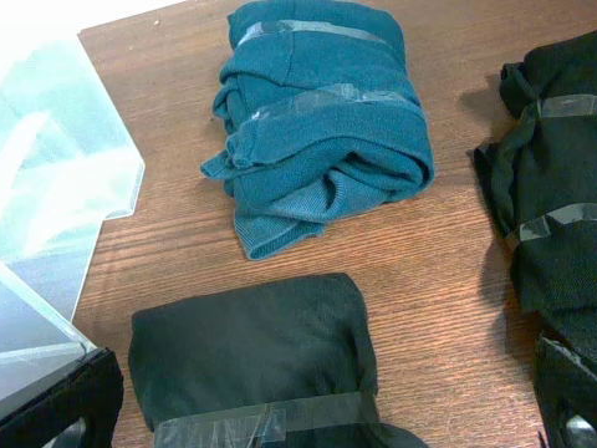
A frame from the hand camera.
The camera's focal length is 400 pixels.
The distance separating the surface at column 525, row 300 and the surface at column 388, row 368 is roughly 7.4 cm.
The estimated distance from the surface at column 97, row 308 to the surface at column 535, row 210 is 26.6 cm.
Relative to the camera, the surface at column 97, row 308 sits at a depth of 25.9 cm.
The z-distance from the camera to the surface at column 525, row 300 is 19.0 cm.
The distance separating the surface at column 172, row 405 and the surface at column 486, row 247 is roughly 18.2 cm.
